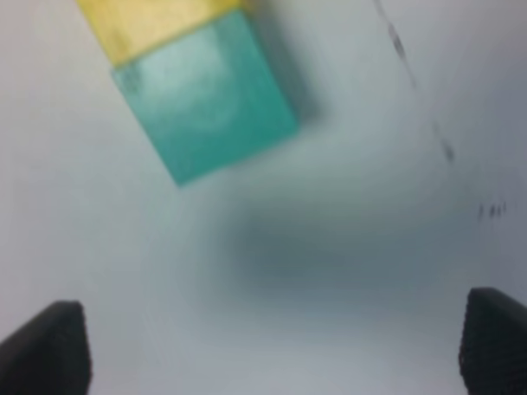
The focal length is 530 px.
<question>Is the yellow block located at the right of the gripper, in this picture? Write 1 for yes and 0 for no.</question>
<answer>0</answer>
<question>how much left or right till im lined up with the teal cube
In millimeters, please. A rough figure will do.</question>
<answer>left 14 millimetres</answer>
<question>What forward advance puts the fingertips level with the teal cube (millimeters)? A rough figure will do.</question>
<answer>43 millimetres</answer>
